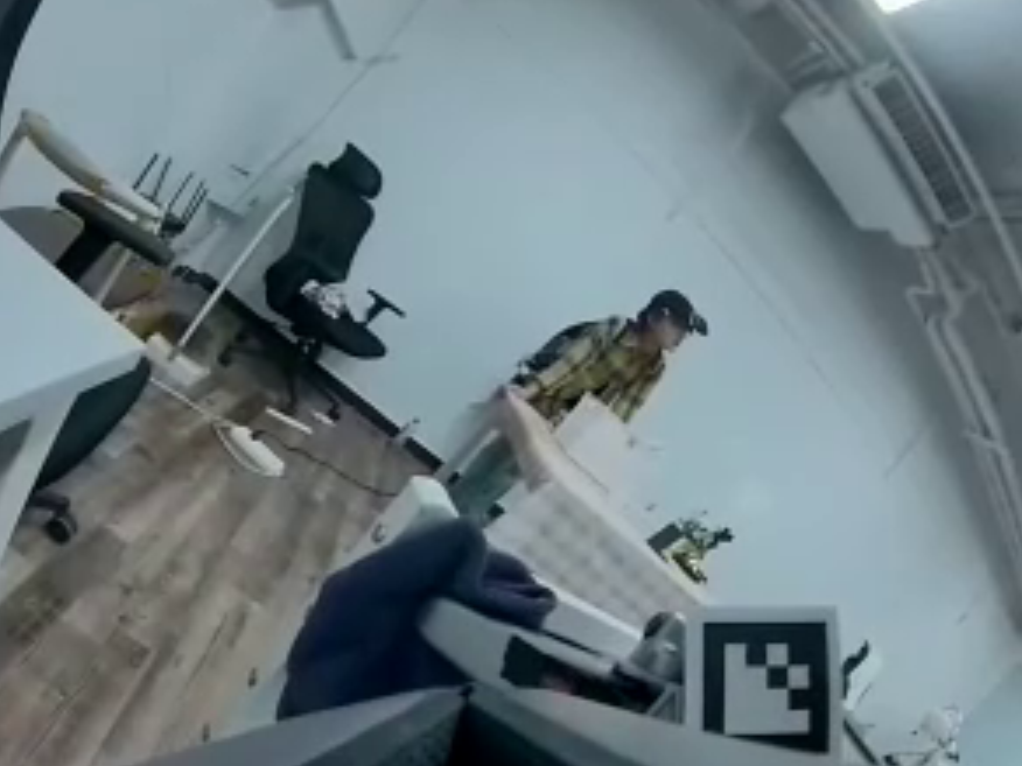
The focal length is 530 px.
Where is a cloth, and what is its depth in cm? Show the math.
Pixel: (383, 617)
Opposite edges: (281, 693), (515, 559)
Size in the image = √((515 − 281)² + (693 − 559)²) = 270 px
Actual size ≈ 13.5 cm
Distance from the camera = focal length × actual size ÷ size in the image = 530 × 13.5 ÷ 270 = 26.5 cm
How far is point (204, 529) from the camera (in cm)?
134.7
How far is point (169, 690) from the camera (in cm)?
91.4
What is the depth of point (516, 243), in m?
2.672
